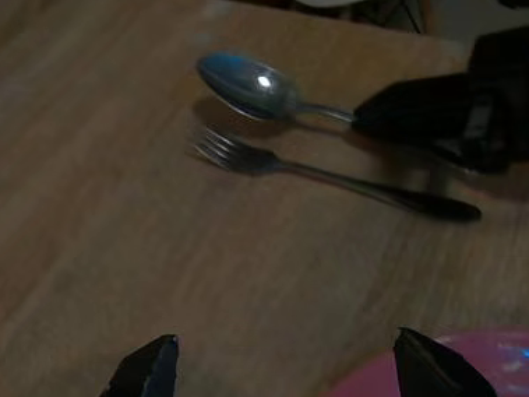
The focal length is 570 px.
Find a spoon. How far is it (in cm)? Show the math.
Pixel: (251, 87)
Edges: (262, 119), (284, 74)
Size in the image = sqrt((284 - 262)^2 + (119 - 74)^2) = 50 px
Actual size: about 2.9 cm
Depth = focal length * actual size / size in the image = 570 * 2.9 / 50 = 33.1 cm
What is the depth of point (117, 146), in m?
0.368
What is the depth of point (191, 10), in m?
0.446
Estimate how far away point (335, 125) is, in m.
0.351
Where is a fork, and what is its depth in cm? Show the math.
Pixel: (224, 150)
Edges: (193, 141), (467, 222)
Size in the image = sqrt((467 - 193)^2 + (222 - 141)^2) = 286 px
Actual size: about 16.8 cm
Depth = focal length * actual size / size in the image = 570 * 16.8 / 286 = 33.5 cm
